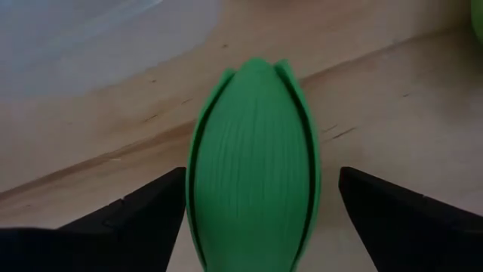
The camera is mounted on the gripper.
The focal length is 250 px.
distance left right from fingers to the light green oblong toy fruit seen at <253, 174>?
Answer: Left by 0.6 centimeters
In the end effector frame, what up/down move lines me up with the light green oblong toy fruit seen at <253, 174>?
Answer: Up by 1.3 centimeters
